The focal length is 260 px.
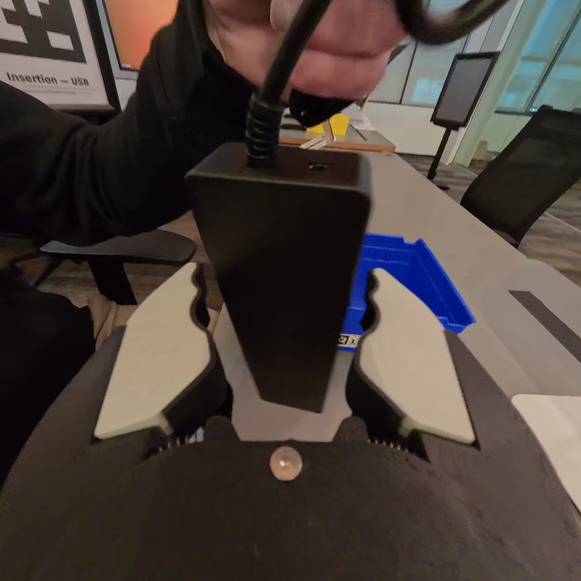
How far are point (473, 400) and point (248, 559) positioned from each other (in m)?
0.060

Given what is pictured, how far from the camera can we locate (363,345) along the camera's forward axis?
8.1cm

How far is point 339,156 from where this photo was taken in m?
0.089

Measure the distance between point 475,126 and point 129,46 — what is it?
4960 mm

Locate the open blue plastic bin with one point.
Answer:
[406, 284]

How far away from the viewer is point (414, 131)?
4.489m

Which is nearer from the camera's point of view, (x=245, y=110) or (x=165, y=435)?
(x=165, y=435)

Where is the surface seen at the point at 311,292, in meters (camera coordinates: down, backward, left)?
(0.000, -0.109, -0.008)

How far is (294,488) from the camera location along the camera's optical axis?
4.7cm

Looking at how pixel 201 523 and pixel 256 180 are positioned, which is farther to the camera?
pixel 256 180

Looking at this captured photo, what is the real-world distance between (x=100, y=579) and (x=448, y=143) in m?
5.762

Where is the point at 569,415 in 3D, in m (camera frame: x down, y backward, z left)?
(0.159, -0.345, -0.358)

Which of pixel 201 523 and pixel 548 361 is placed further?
pixel 548 361

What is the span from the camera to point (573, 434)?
12.80 inches

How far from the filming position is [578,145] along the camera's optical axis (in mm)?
909

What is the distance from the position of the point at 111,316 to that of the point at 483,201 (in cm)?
147.7

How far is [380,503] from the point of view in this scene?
0.046 m

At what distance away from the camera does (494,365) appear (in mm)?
400
